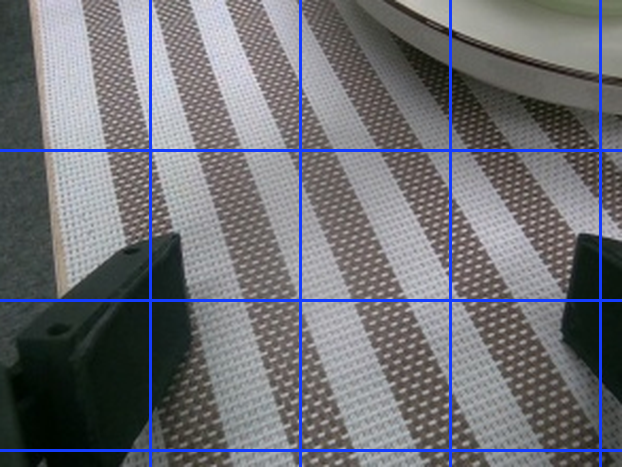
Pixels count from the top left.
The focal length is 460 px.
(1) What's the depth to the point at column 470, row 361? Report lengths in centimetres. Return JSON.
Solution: {"answer_cm": 10}
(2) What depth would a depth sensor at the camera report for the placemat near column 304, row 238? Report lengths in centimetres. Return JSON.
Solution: {"answer_cm": 11}
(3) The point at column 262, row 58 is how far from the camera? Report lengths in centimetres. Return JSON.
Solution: {"answer_cm": 14}
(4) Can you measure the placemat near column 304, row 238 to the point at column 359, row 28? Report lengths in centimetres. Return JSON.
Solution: {"answer_cm": 8}
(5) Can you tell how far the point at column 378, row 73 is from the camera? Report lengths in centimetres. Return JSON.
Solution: {"answer_cm": 14}
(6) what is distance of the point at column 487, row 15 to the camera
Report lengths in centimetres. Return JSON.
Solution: {"answer_cm": 14}
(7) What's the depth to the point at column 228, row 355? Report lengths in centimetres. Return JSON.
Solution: {"answer_cm": 10}
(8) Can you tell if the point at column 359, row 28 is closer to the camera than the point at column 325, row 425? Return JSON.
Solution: {"answer": false}
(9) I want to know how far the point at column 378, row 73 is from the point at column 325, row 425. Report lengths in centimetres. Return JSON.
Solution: {"answer_cm": 10}
